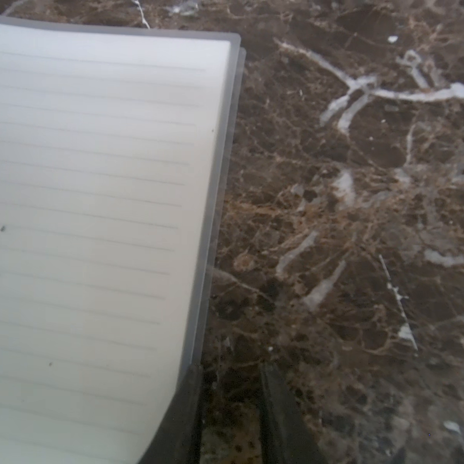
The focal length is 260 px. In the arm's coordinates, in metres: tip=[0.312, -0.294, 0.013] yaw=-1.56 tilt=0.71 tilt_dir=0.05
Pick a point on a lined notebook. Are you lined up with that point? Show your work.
Lined notebook: pixel (29, 201)
Spot straight below the gripper: (228, 376)
Offset right in the picture ≈ -0.089 m
Offset up in the picture ≈ 0.067 m
Picture right, in the arm's axes = (cos(yaw), sin(yaw)) = (cos(-1.56), sin(-1.56)) = (0.011, -1.000)
Picture up, in the arm's axes = (-sin(yaw), cos(yaw)) = (1.000, 0.011)
Move = offset right * picture right + offset up * picture up = -0.089 * (0.011, -1.000) + 0.067 * (1.000, 0.011) = (0.066, 0.090) m
Goal = tip + move = (0.312, -0.294) + (0.066, 0.090) = (0.378, -0.204) m
Distance to move = sqrt(0.066^2 + 0.090^2) = 0.112 m
Lined up (within 0.02 m)? 0.112 >= 0.02, so no
